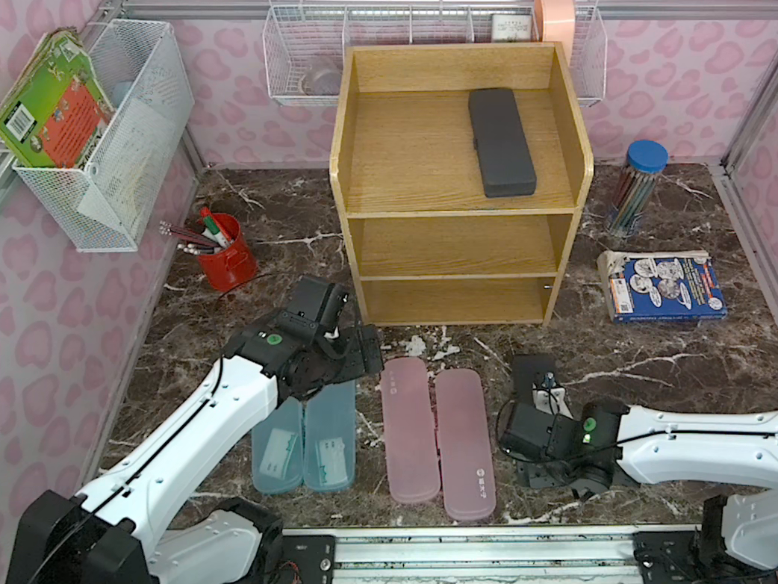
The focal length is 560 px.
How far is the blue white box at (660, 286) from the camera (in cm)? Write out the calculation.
Edges: (600, 286), (721, 286)
Real size ≈ 21.6 cm
Apparent size = 721 − 600 = 121 px
Depth = focal length × real size / apparent size = 560 × 21.6 / 121 = 100.0 cm
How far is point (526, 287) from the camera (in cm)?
100.5
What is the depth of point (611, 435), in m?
0.580
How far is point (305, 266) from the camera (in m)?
1.076
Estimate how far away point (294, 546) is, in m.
0.768
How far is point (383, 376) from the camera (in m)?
0.908
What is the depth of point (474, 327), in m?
0.985
